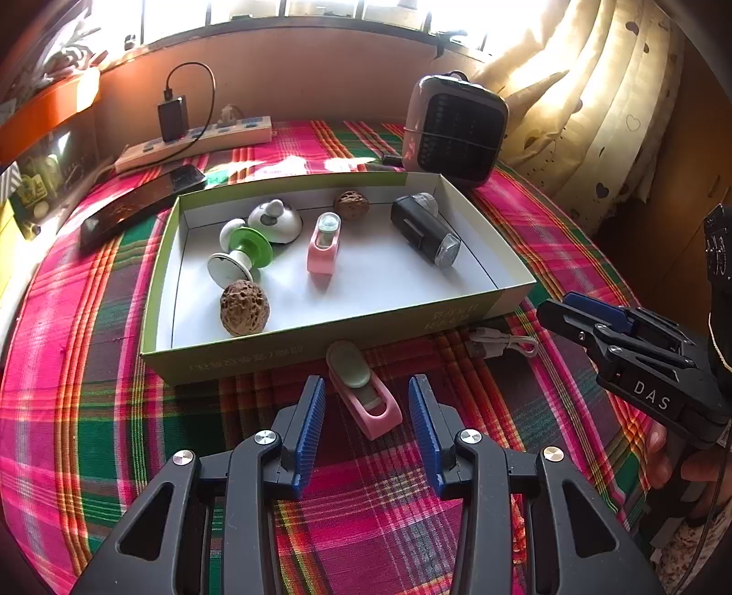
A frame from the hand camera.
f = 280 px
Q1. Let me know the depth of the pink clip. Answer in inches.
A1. 5.0 in

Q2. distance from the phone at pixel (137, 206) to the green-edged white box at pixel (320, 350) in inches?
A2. 9.9 in

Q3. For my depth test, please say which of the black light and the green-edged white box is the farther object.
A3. The black light

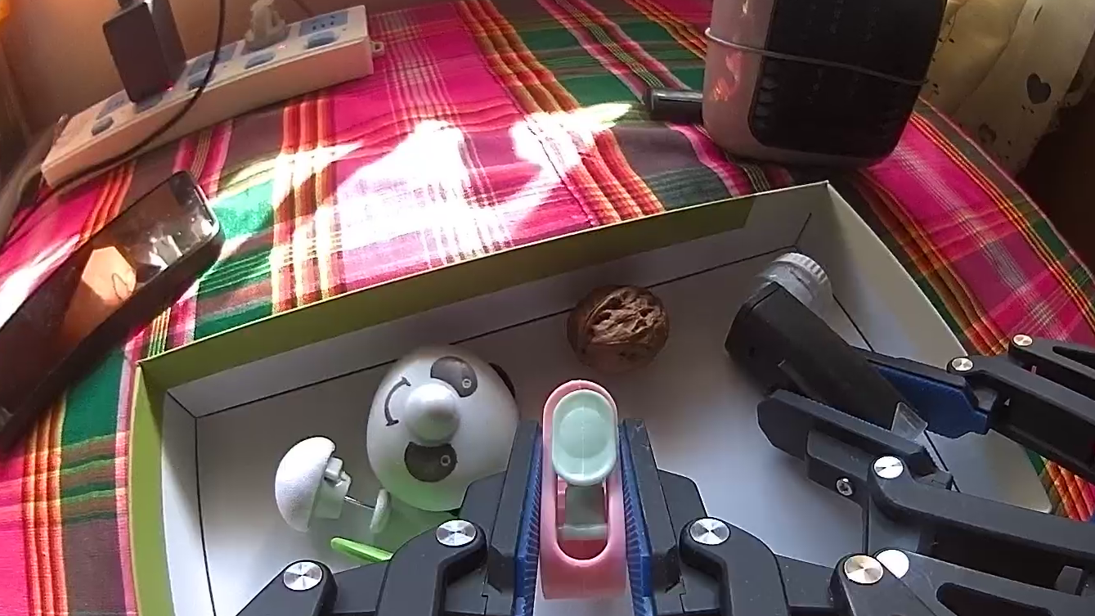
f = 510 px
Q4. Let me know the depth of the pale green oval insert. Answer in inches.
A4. 3.9 in

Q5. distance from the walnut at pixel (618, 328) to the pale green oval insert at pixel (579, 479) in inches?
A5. 1.9 in

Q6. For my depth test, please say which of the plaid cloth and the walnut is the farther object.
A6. The plaid cloth

